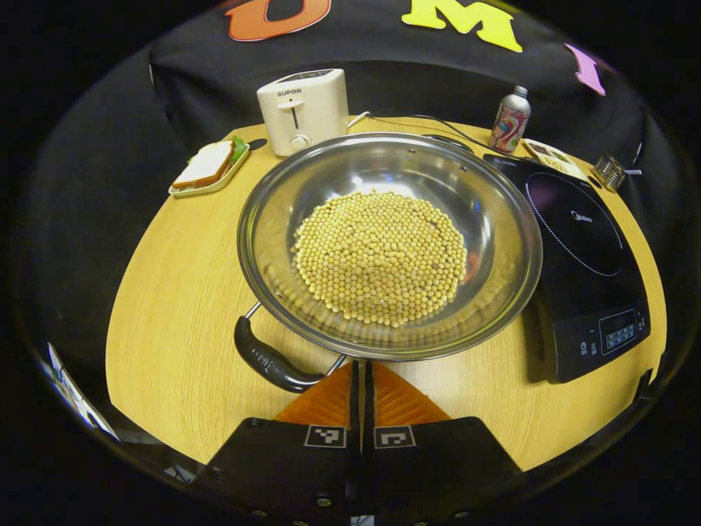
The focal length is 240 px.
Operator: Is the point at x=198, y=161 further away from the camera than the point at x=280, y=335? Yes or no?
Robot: Yes
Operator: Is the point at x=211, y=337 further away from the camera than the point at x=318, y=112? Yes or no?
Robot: No
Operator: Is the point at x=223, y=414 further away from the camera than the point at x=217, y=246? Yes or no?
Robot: No
